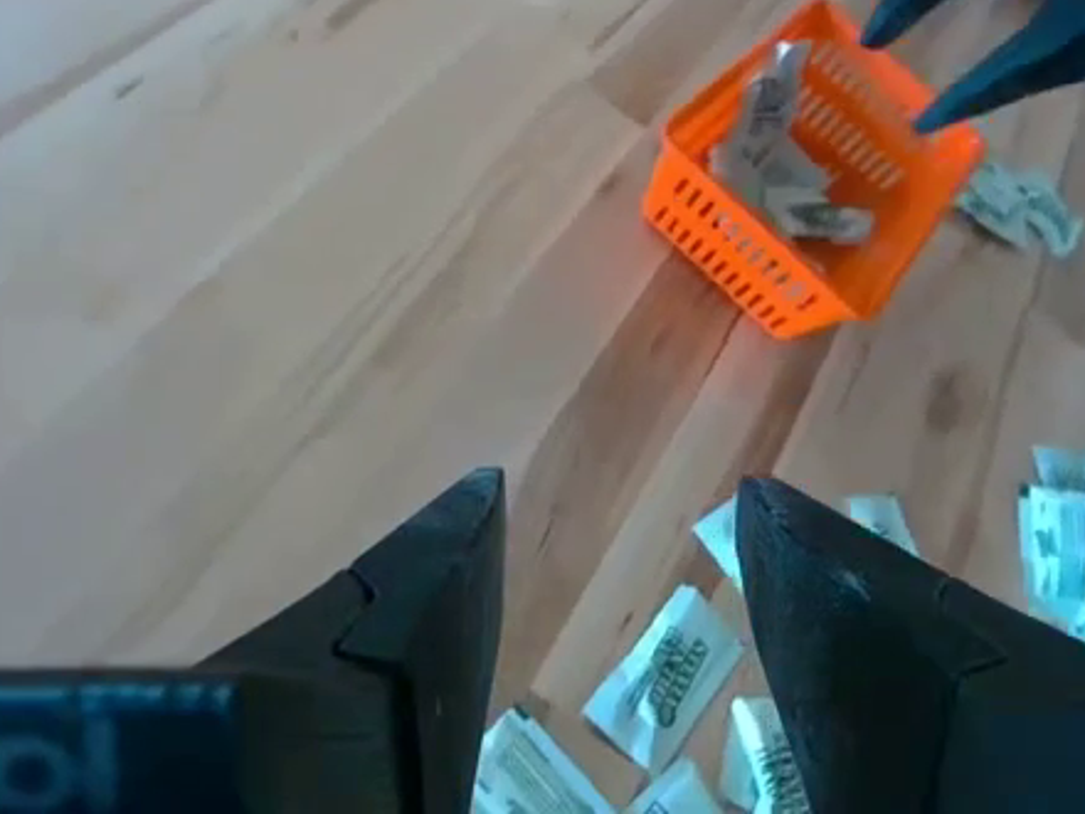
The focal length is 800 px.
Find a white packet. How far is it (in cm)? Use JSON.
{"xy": [644, 706], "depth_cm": 27.9}
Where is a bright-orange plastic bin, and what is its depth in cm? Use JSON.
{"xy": [814, 284], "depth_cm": 31.8}
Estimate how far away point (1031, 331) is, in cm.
43.0
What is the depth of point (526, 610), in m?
0.28
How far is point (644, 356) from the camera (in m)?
0.34
